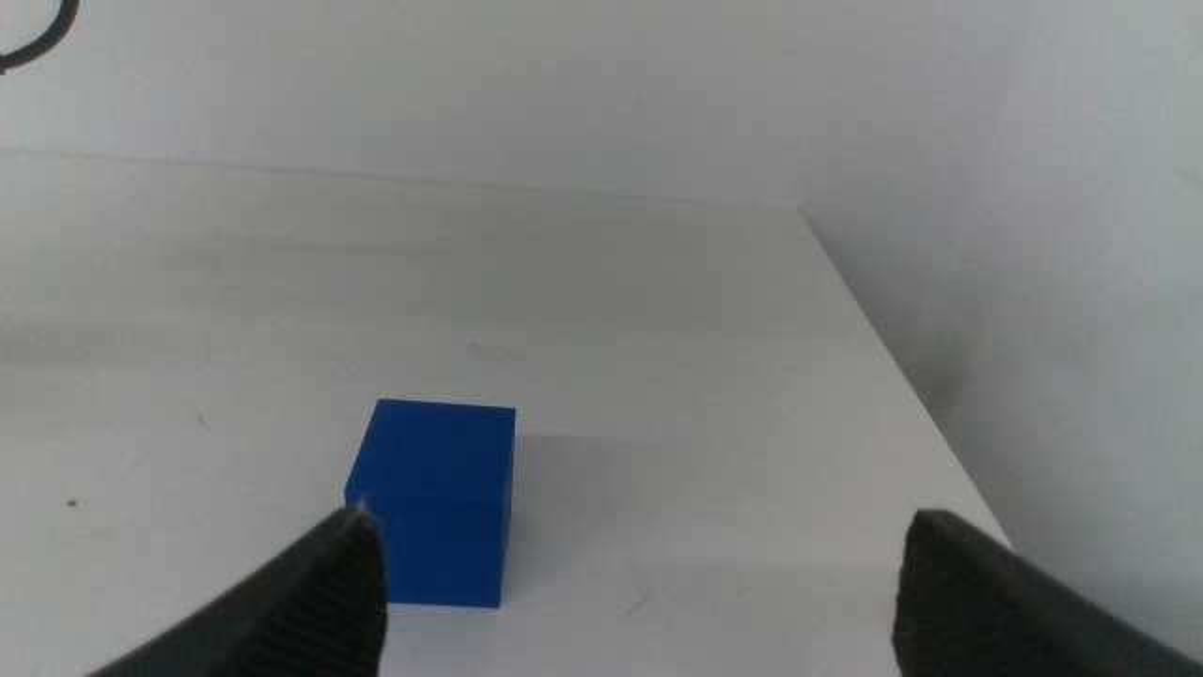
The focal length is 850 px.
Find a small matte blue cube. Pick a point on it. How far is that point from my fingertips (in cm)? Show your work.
Where the fingertips would meet: pixel (641, 572), depth ≈ 11.9 cm
Small matte blue cube: pixel (433, 472), depth ≈ 27.7 cm
Ahead = object depth - fingertip depth = 27.7 - 11.9 = 15.8 cm
Right of the fingertips ≈ -5.8 cm
Down from the fingertips ≈ 1.0 cm
Straight-line distance = √(ahead² + right² + down²) = √(15.8² + (-5.8)² + 1.0²) = 16.9 cm
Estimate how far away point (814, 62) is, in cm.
61.1
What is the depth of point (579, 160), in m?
0.640
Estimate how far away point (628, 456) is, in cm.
37.8
